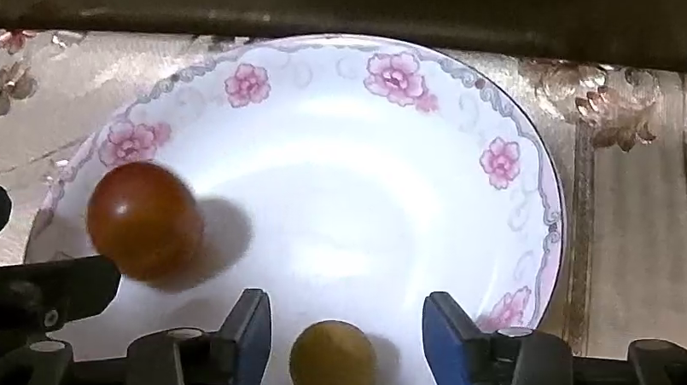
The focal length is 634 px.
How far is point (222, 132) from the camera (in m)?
0.255
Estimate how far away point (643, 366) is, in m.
0.078
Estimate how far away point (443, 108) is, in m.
0.233
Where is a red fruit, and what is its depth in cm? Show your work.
Pixel: (147, 221)
Edges: (145, 162), (145, 285)
Size in the image = 285 - 162 = 123 px
True size ≈ 4.1 cm
Distance = focal length * true size / size in the image = 634 * 4.1 / 123 = 21.1 cm
